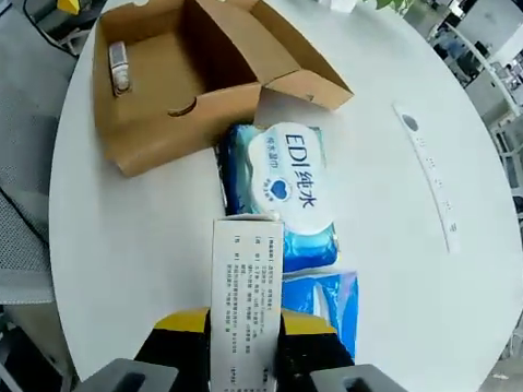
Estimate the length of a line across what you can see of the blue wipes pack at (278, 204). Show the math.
Physical size ~ 13.1 cm
Edges: (267, 128), (288, 272)
Size in the image = sqrt((288 - 267)**2 + (272 - 128)**2) = 146 px
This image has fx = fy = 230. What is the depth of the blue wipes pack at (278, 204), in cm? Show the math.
Depth = focal length * physical size / size in the image = 230 * 13.1 / 146 = 20.6 cm
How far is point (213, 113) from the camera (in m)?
0.200
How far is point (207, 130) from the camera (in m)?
0.222
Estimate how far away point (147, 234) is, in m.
0.223
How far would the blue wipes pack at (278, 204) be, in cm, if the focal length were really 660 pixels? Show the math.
Depth = focal length * physical size / size in the image = 660 * 13.1 / 146 = 59.2 cm
